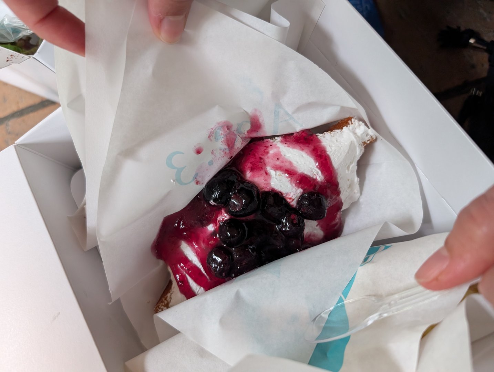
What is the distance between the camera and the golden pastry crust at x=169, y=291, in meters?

Approximately 0.218 meters.

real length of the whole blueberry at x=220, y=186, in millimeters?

Approximately 18 millimeters.

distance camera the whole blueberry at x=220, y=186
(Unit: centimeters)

Approximately 19.1 centimeters.

